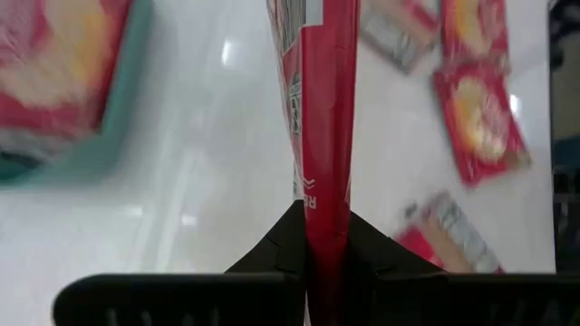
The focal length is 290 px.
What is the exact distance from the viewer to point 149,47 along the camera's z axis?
31.4cm

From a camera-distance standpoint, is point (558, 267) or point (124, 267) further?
point (558, 267)

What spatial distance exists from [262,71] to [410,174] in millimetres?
217

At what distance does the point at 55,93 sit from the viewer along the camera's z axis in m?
0.222

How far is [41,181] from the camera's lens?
26.7 centimetres

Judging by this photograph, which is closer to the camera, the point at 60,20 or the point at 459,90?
the point at 60,20

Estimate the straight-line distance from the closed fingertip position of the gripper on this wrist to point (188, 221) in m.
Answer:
0.218

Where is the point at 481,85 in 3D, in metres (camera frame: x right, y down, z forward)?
(0.258, -0.110, 0.396)

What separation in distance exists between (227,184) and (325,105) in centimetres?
25.4

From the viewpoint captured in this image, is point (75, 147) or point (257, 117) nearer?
point (75, 147)

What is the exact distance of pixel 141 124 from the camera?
0.298 metres

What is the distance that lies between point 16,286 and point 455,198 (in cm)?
46.4

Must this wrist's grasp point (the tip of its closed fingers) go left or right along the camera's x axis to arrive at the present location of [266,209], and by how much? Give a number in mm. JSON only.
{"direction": "left", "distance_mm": 37}

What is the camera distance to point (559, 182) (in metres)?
0.401

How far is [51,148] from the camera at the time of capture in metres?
0.228

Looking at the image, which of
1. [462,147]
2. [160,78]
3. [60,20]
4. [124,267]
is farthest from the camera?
[462,147]

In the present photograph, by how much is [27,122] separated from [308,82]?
0.834 feet

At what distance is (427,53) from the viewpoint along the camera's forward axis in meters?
0.401

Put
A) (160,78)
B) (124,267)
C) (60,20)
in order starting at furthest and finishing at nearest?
(160,78) → (124,267) → (60,20)

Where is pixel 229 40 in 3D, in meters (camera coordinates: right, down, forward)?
(-0.072, -0.145, 0.338)

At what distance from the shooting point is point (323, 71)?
0.216 feet

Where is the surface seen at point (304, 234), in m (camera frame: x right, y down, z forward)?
(0.003, 0.018, 0.077)

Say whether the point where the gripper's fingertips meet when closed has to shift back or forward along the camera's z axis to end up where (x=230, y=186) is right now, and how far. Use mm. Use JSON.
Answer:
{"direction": "forward", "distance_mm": 199}

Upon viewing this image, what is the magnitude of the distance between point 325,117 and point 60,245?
303 millimetres

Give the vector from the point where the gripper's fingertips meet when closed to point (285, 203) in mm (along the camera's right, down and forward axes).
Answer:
(-17, 21, 209)

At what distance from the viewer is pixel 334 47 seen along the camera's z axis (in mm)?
64

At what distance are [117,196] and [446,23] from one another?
18.30 inches
